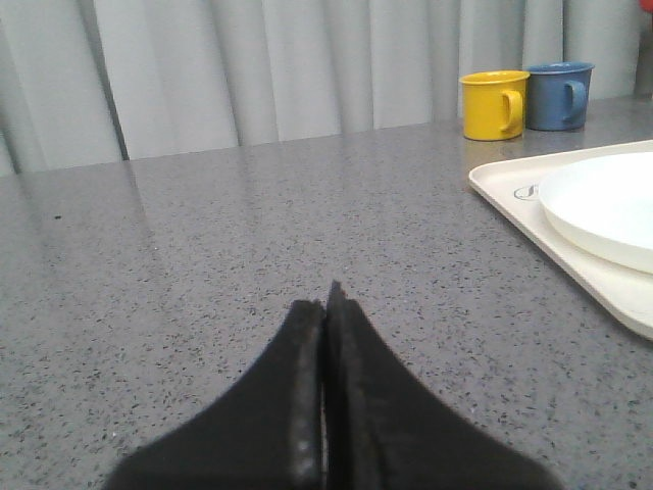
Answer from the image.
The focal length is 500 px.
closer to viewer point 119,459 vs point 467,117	point 119,459
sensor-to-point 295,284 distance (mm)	322
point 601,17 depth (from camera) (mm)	674
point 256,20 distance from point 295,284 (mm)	448
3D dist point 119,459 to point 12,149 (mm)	622
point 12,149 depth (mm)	686
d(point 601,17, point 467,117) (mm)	258
